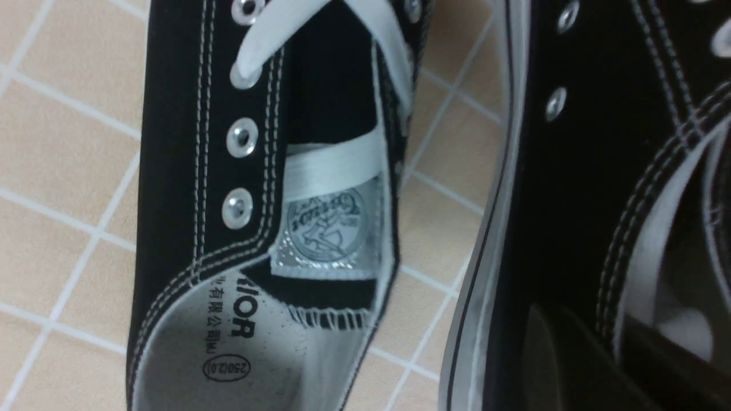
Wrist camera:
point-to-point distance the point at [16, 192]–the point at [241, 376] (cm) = 10.5
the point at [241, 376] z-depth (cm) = 19.9
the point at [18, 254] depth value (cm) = 18.9
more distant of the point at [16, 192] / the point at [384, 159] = point at [16, 192]
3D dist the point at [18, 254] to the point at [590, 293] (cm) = 19.2
